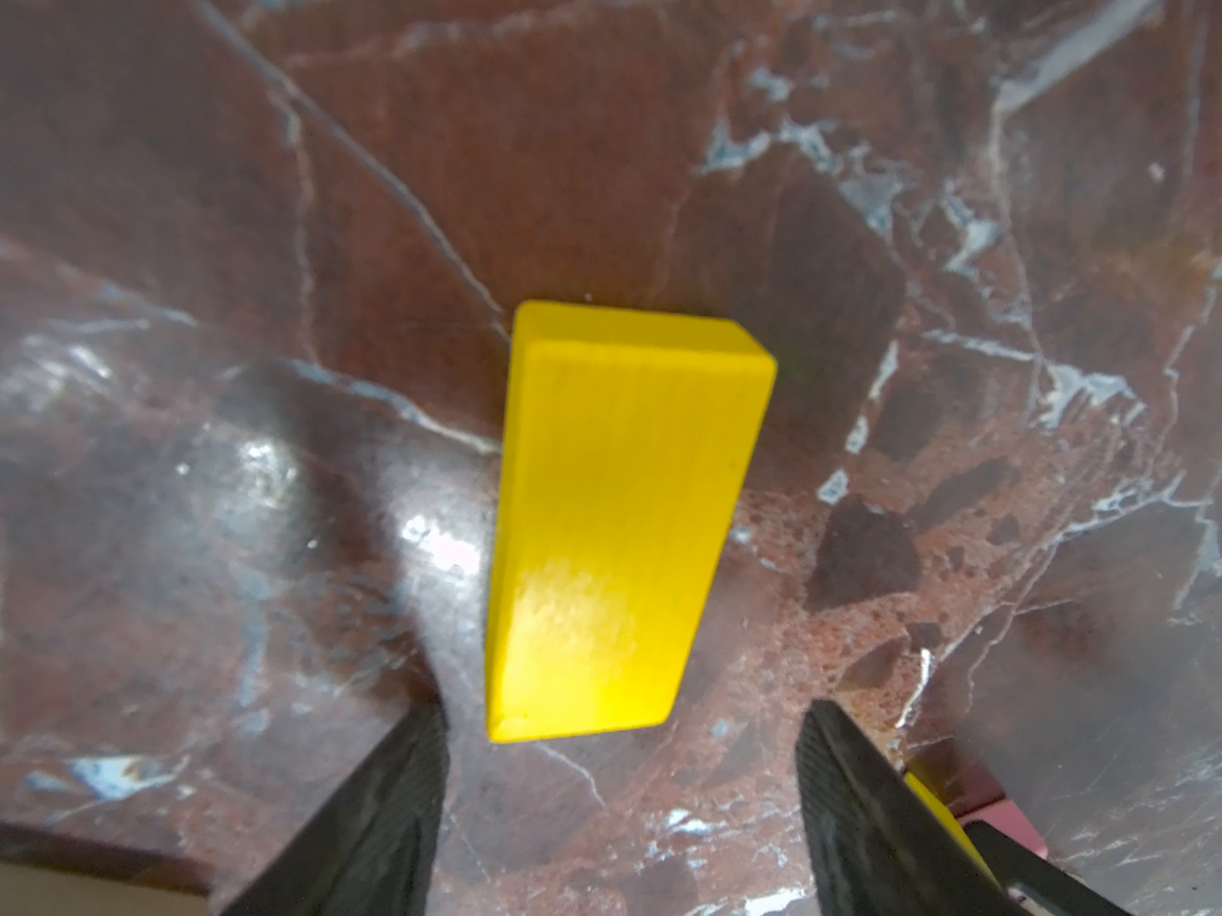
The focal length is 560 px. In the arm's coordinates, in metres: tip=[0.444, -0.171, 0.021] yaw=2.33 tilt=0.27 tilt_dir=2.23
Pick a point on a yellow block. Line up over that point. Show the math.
Yellow block: pixel (622, 515)
Where the gripper would land: (609, 679)
Offset right in the image ≈ -0.001 m
Offset up in the image ≈ 0.047 m
Image right, in the arm's axes = (cos(yaw), sin(yaw)) = (cos(2.33), sin(2.33)) = (-0.688, 0.725)
Image up, in the arm's axes = (-sin(yaw), cos(yaw)) = (-0.725, -0.688)
Move = offset right × image right + offset up × image up = -0.001 × (-0.688, 0.725) + 0.047 × (-0.725, -0.688) = (-0.033, -0.033) m
New position = tip + move = (0.444, -0.171) + (-0.033, -0.033) = (0.411, -0.204) m
Length of the move = √((-0.033)² + (-0.033)²) = 0.047 m
Lined up already (within 0.02 m)? 0.047 ≥ 0.02, so no
